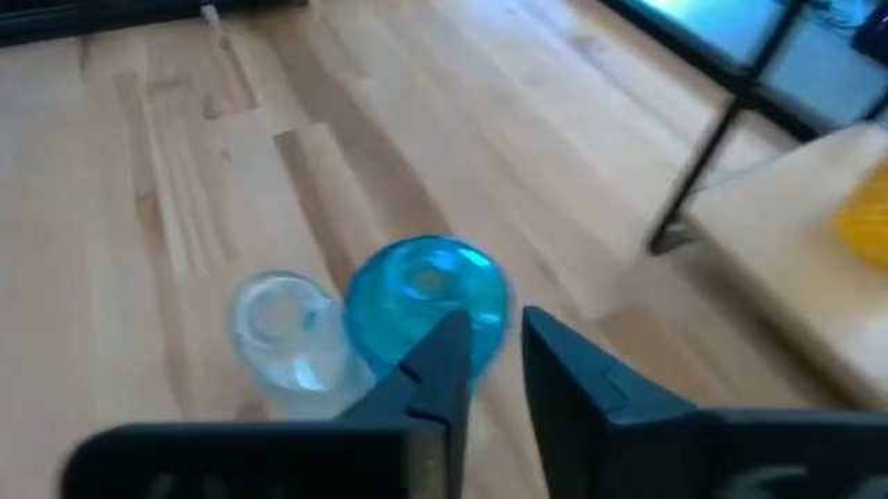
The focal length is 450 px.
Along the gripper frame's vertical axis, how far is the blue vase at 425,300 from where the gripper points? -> Down 2.4 cm.
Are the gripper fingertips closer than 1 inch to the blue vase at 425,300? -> No.
